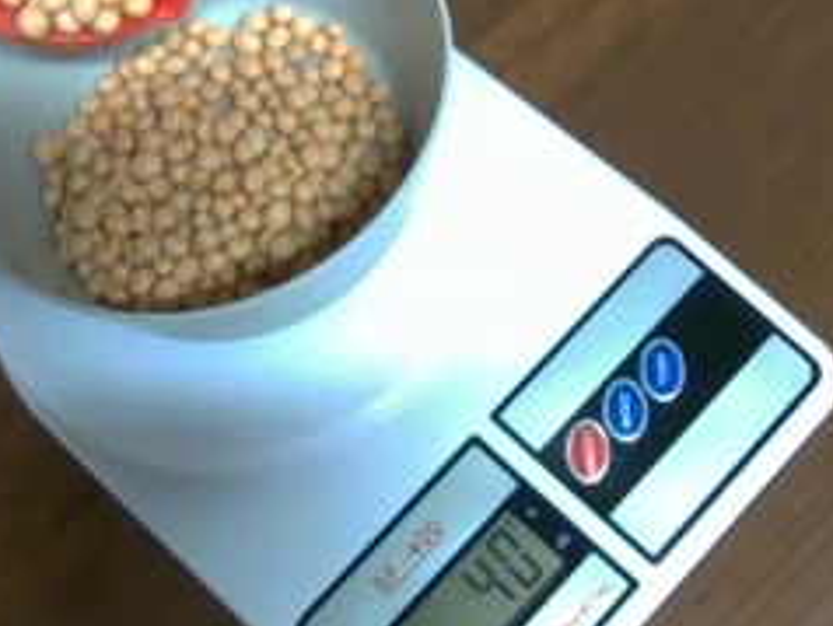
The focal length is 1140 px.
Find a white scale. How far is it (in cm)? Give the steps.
Location: (446, 470)
Endpoints: (189, 566), (569, 141)
Apparent span = √((569 - 189)² + (566 - 141)²) = 570 px
Real span ≈ 15.0 cm
Distance = focal length · real span / apparent span = 1140 · 15.0 / 570 = 30.0 cm
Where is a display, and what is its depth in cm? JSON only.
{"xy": [477, 603], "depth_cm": 28.0}
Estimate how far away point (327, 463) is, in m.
0.29
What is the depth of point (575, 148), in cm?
30.5
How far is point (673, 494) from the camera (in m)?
0.28
